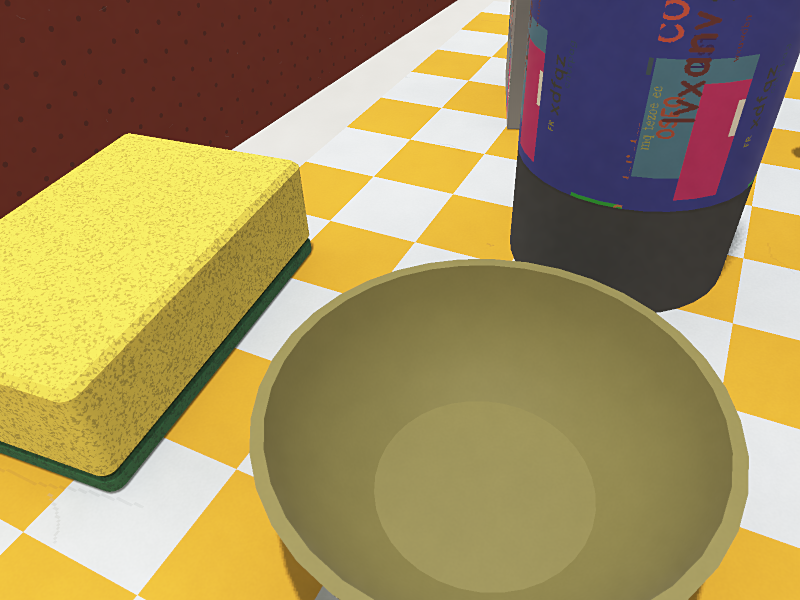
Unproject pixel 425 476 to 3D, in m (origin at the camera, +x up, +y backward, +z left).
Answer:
(-0.045, -0.169, -0.007)

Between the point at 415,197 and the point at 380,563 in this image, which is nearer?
the point at 380,563

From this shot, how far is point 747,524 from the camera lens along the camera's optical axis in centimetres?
16.1

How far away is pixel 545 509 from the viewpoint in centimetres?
16.1

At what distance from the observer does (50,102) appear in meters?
0.551

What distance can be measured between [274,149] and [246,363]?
0.143 metres

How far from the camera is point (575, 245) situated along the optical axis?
210 millimetres

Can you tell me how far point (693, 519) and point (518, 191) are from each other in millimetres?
126

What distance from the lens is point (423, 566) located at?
151 mm

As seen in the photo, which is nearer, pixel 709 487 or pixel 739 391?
pixel 709 487

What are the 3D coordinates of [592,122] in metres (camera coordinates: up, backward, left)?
(0.049, -0.184, -0.053)

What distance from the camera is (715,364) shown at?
0.658ft

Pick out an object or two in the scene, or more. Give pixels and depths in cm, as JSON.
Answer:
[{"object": "sponge", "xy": [135, 296], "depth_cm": 17.4}]

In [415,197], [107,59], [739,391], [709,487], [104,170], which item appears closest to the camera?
[709,487]

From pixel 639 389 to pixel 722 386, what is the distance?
2.3 cm

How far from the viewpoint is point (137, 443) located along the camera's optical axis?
6.90 inches

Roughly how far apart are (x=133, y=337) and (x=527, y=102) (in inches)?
5.27

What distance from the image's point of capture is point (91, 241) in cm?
19.4
